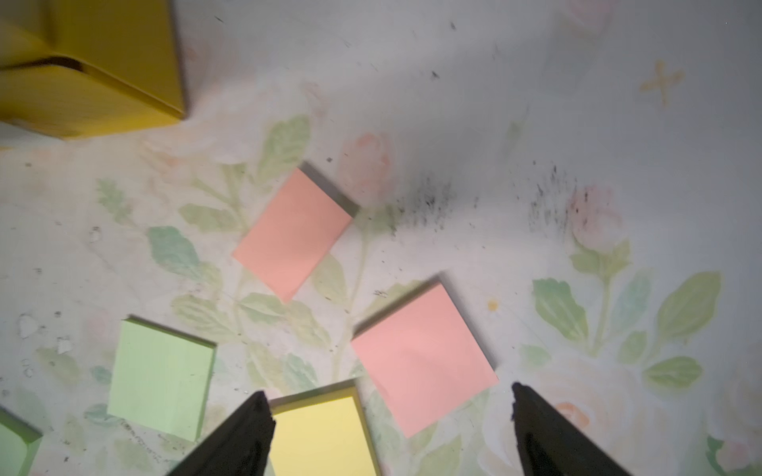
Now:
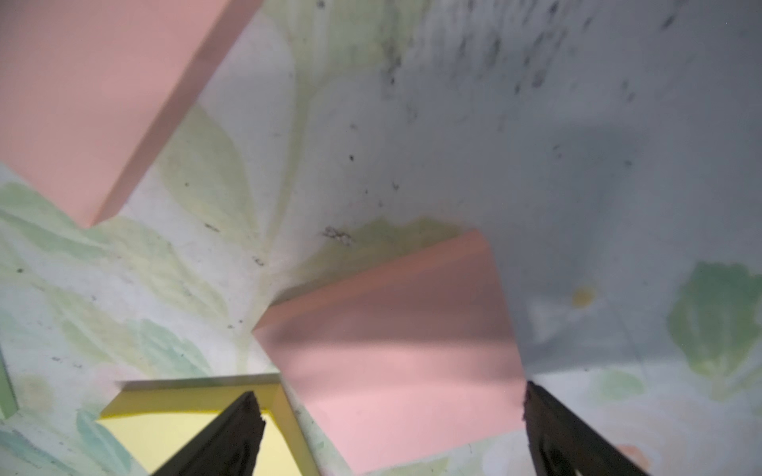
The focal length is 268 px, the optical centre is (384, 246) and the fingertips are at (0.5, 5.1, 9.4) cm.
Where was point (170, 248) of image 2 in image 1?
[309, 311]
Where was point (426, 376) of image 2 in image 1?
[429, 355]
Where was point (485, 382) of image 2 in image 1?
[462, 356]
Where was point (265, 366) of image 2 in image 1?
[347, 374]
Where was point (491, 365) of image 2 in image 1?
[463, 346]
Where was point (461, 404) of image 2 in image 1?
[451, 372]
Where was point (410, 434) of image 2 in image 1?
[429, 400]
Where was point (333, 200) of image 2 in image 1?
[377, 279]
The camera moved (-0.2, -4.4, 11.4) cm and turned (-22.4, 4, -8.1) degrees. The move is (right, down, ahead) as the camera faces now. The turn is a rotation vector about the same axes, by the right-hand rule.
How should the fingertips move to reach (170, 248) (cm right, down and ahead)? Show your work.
In image 1: (309, 311)
Lens distortion: small
Corrected for the turn = (309, 311) rotated by (22.4, -4, 8.1) degrees = (288, 192)
Parallax in x = 288 - 170 = 118 px
Pixels from centre = 288 - 384 = -96 px
Depth = (focal length * move right - pixels from centre * move ahead) / parallax = (268 * (-0.2) - (-96) * 11.4) / 118 = (-53.6 - (-1094.4)) / 118 = 1040.8 / 118 = 8.8 cm
Right of the camera = (x - centre x) * depth / focal length = (170 - 384) * 8.8 / 268 = -7.0 cm
Down from the camera = (y - centre y) * depth / focal length = (248 - 246) * 8.8 / 268 = 0.1 cm
From the fingertips = (right, down, depth) - fingertips = (-7.0, 0.1, 8.8) - (0.5, 5.1, 9.4) = (-7.5, -5.0, -0.6) cm
Between the fingers? no
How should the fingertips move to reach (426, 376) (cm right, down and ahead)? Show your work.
In image 1: (429, 355)
Lens distortion: small
Corrected for the turn = (429, 355) rotated by (22.4, -4, 8.1) degrees = (400, 248)
Parallax in y = 248 - 376 = -128 px
Pixels from centre = 248 - 246 = 2 px
Depth = (focal length * move down - pixels from centre * move ahead) / parallax = (268 * (-4.4) - 2 * 11.4) / (-128) = (-1179.2 - 22.8) / (-128) = -1202 / (-128) = 9.4 cm
Right of the camera: about 1.4 cm
Down from the camera: about 4.2 cm
From the fingertips = (right, down, depth) - fingertips = (1.4, 4.2, 9.4) - (0.5, 5.1, 9.4) = (0.9, -0.9, 0.0) cm
Between the fingers? yes
